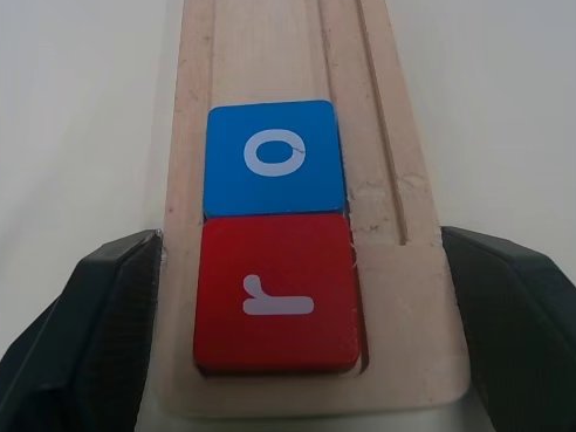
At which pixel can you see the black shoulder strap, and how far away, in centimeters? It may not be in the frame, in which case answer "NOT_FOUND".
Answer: NOT_FOUND
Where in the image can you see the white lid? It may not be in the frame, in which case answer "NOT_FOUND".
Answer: NOT_FOUND
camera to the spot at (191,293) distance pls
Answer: 9.2 centimeters
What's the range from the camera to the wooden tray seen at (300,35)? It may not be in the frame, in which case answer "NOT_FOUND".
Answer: 12.8 centimeters
